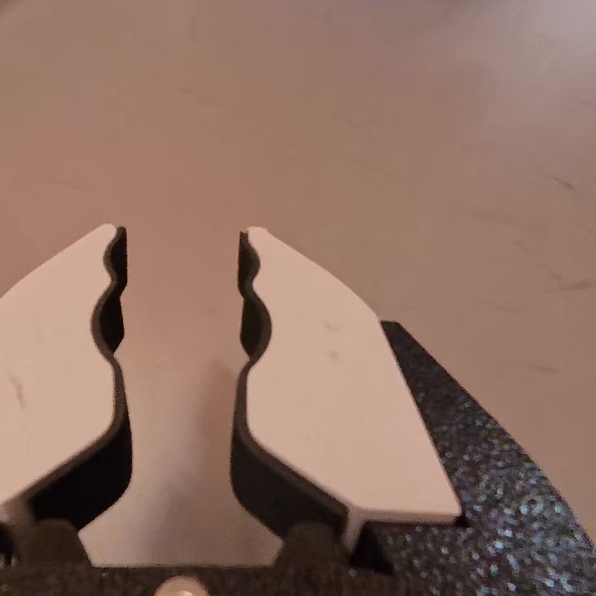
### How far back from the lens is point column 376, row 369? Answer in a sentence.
Looking through the camera, point column 376, row 369 is about 3.5 inches away.

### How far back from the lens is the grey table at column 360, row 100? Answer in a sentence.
Looking through the camera, the grey table at column 360, row 100 is about 11.8 inches away.

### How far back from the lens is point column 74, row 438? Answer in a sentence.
Looking through the camera, point column 74, row 438 is about 2.6 inches away.

